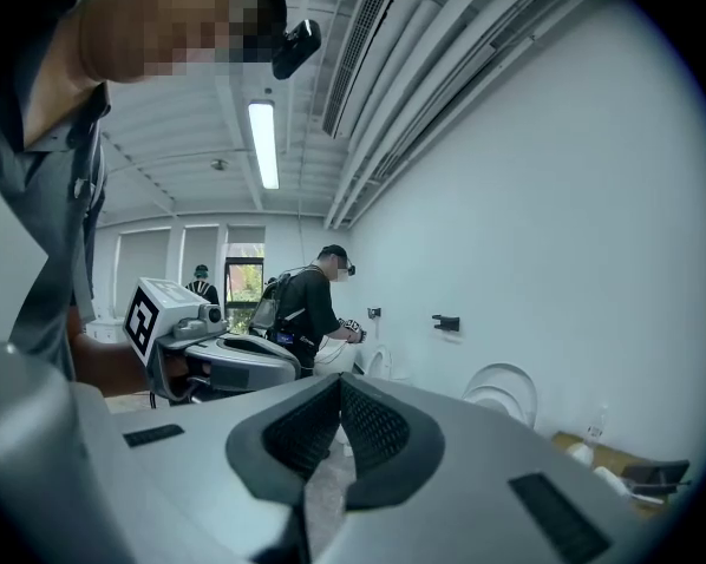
The depth of pixel <237, 300> is 2.6m.
In the real scene, pixel <381, 341> and pixel <226, 303> are separated by 2.5m, point to point.
Comparing pixel <340, 177> and pixel <417, 212>, the more distant object is pixel <340, 177>.
The estimated depth of pixel <226, 303> from the camera is 2.5m.
Along the camera's viewing axis, pixel <381, 341> is 2.0m out.
The direct distance between pixel <340, 177> and pixel <237, 300> works out to 2.4m.
